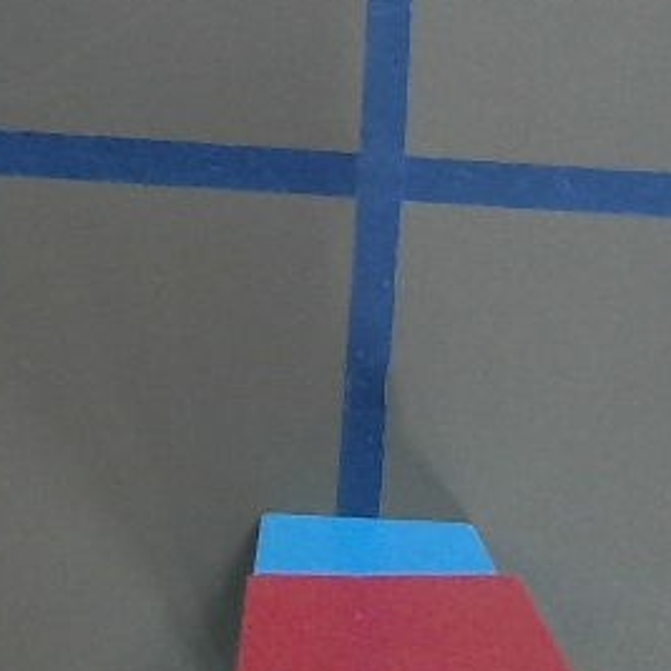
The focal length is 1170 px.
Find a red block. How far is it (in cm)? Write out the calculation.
Location: (327, 639)
Endpoints: (242, 643), (554, 643)
Size in pixels = 554 − 242 = 312 px
Actual size ≈ 4.9 cm
Depth = focal length × actual size / size in pixels = 1170 × 4.9 / 312 = 18.4 cm
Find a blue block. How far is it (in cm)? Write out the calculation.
Location: (295, 544)
Endpoints: (260, 544), (481, 544)
Size in pixels = 481 − 260 = 221 px
Actual size ≈ 4.8 cm
Depth = focal length × actual size / size in pixels = 1170 × 4.8 / 221 = 25.4 cm
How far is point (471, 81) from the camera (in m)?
0.261
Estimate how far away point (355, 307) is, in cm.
26.3
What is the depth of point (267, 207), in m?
0.262
